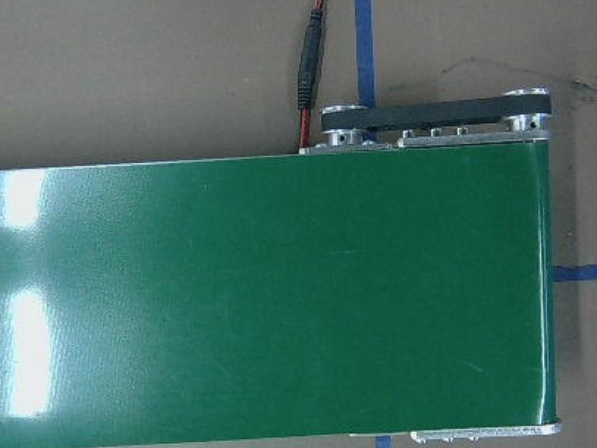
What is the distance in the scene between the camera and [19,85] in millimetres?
433

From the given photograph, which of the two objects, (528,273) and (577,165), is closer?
(528,273)

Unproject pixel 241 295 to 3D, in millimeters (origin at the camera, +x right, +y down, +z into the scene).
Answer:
(-31, 39, 365)

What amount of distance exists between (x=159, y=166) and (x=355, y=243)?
112 millimetres

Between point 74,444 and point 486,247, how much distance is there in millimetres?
248

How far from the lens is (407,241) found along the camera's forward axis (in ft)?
1.181

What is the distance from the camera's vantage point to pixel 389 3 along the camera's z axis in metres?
0.422

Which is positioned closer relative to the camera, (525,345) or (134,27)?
(525,345)

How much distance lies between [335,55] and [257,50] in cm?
4.8

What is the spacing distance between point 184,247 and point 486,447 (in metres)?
0.229

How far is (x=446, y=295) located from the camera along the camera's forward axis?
1.178 ft

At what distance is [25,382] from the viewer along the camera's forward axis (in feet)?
1.214

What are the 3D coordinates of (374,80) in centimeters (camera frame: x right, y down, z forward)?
(4.7, -8.8, 42.3)

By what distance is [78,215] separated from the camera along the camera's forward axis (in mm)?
369

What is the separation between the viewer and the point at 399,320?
360 mm

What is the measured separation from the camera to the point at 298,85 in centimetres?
41.7

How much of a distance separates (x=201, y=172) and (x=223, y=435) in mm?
143

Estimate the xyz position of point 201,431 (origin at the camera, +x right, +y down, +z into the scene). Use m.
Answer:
(-0.053, 0.113, 0.366)

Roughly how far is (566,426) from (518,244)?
5.65 inches

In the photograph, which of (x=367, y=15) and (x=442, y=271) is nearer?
(x=442, y=271)

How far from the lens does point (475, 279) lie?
1.175ft
